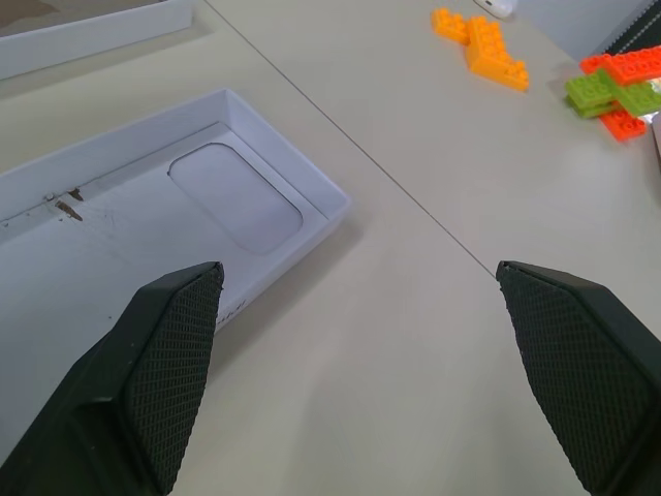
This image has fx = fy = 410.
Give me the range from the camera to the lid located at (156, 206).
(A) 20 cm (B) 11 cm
(A)

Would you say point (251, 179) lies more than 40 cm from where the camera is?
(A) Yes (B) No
(B)

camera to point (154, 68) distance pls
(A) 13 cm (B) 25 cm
(B)

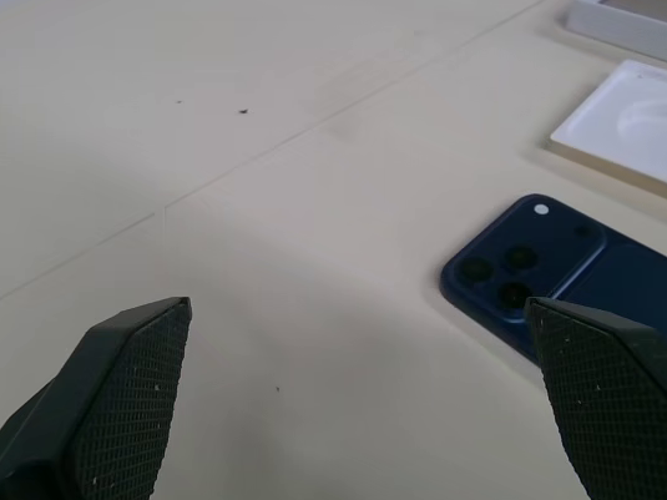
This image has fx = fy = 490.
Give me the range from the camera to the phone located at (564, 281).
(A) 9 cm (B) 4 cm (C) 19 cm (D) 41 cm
(C)

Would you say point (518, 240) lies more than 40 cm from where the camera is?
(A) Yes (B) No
(B)

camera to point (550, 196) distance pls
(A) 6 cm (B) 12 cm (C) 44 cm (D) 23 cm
(D)

